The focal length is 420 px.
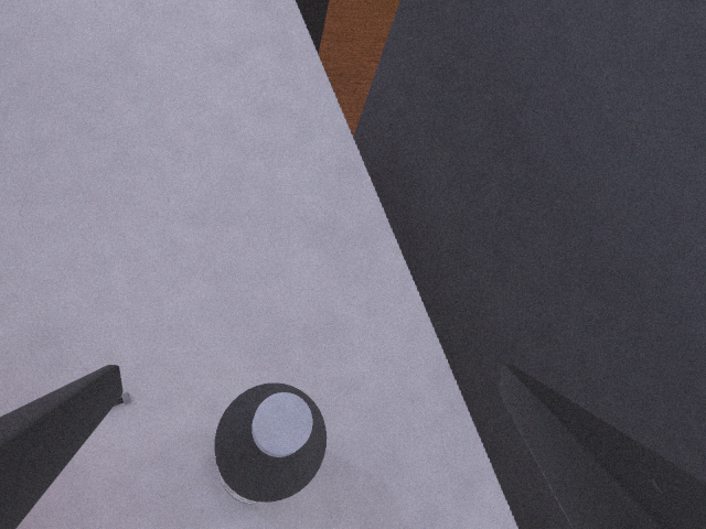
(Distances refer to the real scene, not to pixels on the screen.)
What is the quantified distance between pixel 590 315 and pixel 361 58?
1.90 meters

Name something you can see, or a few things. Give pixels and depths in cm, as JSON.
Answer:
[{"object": "bolt", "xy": [125, 399], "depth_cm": 36.1}, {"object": "bottle", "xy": [273, 436], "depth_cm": 20.9}]

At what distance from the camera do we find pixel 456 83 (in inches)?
32.34

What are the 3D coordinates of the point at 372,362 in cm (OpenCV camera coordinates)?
(2.0, 10.4, 44.6)

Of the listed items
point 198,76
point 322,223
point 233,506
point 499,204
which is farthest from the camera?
point 499,204

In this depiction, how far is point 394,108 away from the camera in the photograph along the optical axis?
105.0cm

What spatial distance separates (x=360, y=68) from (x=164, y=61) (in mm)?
1676

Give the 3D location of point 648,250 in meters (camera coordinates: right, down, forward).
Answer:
(0.375, -0.018, 0.534)

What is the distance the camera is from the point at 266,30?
0.68 meters

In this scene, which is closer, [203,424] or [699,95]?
[203,424]

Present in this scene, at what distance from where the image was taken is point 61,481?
0.33 metres

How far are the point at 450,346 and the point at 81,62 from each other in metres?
0.86

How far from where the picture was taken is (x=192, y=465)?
14.10 inches

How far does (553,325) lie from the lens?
0.69 m

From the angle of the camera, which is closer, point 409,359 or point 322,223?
point 409,359

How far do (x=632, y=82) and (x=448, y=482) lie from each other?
51.7cm

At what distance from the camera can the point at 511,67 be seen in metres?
0.69

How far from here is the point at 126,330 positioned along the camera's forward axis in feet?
1.31
